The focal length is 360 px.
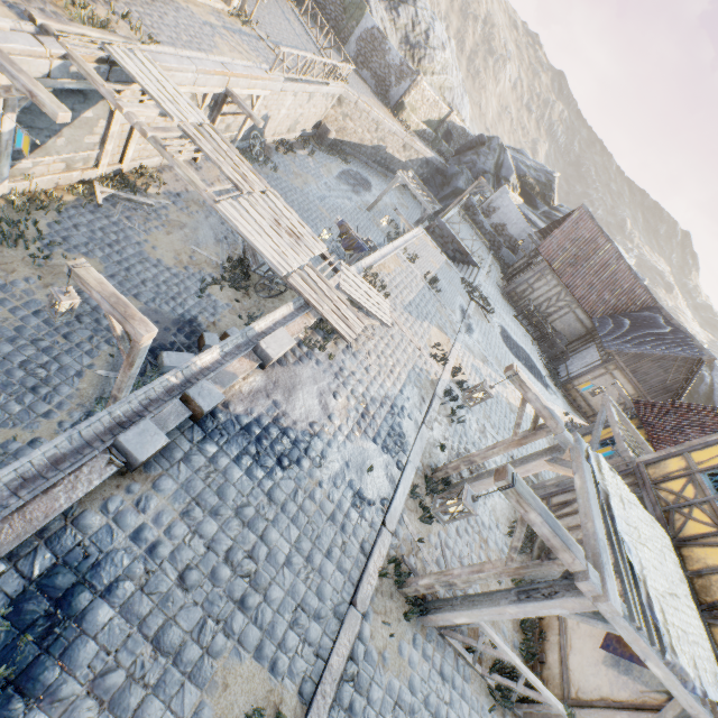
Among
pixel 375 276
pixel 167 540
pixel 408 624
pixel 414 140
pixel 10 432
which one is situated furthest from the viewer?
pixel 414 140

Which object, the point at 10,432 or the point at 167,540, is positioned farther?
the point at 10,432

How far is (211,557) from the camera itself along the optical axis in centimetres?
440

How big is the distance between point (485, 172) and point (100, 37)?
107 ft

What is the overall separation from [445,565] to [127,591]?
5431mm

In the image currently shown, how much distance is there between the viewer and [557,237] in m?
21.1

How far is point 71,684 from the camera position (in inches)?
125

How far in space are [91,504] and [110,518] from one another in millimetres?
255

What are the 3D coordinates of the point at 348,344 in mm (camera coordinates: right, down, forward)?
(-255, -336, 8602)

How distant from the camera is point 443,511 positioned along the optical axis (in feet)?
14.8

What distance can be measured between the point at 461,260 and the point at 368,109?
12441 millimetres

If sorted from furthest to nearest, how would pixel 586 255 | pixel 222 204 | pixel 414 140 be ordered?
1. pixel 414 140
2. pixel 586 255
3. pixel 222 204

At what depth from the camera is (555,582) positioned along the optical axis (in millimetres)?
4738

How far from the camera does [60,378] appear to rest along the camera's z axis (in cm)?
718

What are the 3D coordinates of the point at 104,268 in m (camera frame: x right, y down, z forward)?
(-6.40, -2.28, 9.05)

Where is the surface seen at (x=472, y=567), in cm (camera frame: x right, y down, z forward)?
(165, 302, 520)

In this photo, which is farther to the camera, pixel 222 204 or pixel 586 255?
pixel 586 255

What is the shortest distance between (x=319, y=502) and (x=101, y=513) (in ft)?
9.70

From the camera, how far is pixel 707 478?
301 inches

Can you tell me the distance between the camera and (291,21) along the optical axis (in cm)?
2191

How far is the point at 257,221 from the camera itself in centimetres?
820

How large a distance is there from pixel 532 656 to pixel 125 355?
949 cm

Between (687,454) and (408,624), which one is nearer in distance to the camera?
(408,624)
